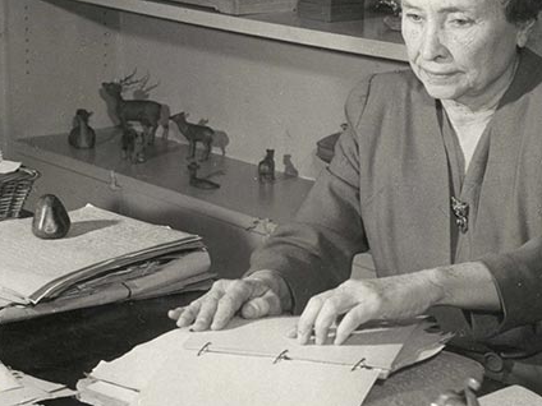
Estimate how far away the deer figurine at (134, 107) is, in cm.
310.2
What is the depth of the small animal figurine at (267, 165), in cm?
289.1
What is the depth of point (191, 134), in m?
2.977
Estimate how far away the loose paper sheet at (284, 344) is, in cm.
120.9
